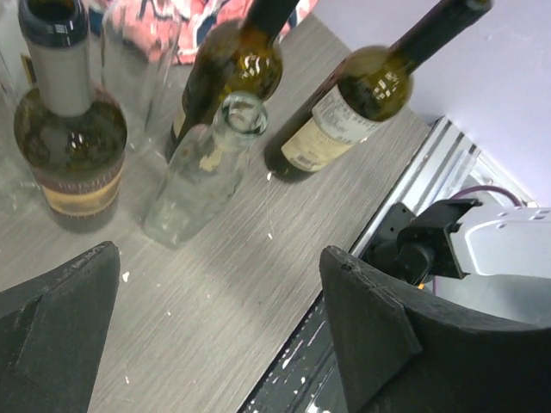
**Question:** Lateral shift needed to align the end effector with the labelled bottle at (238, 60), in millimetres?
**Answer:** 14 millimetres right

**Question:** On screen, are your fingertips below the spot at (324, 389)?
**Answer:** no

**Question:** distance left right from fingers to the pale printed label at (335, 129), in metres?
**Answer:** 0.114 metres right

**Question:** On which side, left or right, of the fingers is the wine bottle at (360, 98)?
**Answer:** right

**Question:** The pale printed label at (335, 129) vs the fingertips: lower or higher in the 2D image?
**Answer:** higher

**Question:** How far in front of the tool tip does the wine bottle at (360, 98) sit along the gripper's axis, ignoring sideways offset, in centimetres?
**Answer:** 21.1 centimetres

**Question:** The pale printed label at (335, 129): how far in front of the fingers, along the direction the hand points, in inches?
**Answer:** 8.6 inches

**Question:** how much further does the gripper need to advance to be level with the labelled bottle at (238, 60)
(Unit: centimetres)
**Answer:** 18.8 centimetres

